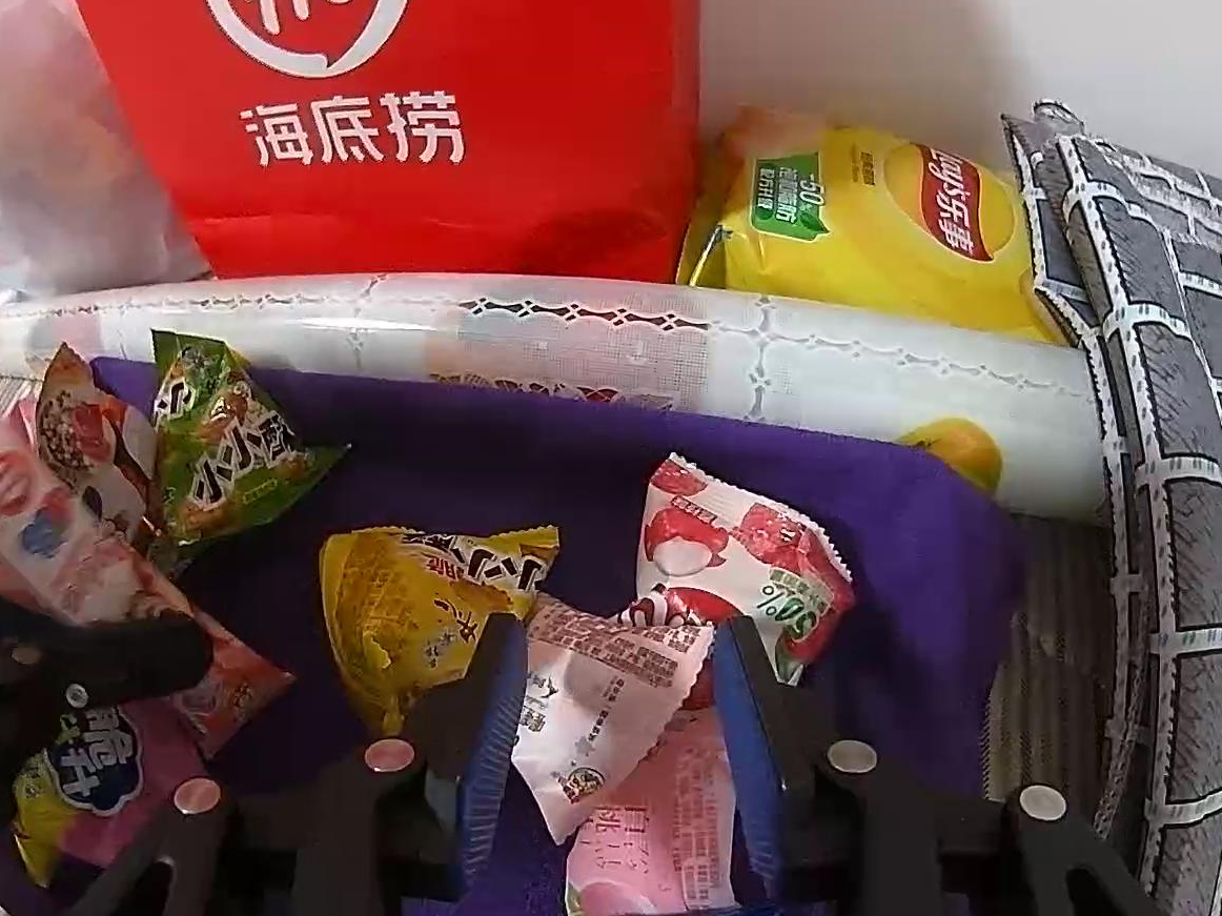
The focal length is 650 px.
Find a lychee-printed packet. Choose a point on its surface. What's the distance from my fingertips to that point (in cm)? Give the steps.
Where the fingertips would meet: pixel (624, 647), depth ≈ 12.9 cm
Lychee-printed packet: pixel (734, 554), depth ≈ 15.9 cm
Forward = object depth − fingertip depth = 15.9 − 12.9 = 3.0 cm
Right of the fingertips ≈ 2.8 cm
Down from the fingertips ≈ -1.5 cm
Distance = √(forward² + right² + down²) = √(3.0² + 2.8² + (-1.5)²) = 4.4 cm
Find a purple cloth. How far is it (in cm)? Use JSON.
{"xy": [913, 575], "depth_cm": 15.8}
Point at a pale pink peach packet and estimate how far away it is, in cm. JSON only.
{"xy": [660, 817], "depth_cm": 12.6}
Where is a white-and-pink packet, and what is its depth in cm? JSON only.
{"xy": [608, 701], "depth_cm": 13.0}
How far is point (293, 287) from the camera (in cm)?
19.6
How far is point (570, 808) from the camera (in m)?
0.125
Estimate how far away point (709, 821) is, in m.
0.124
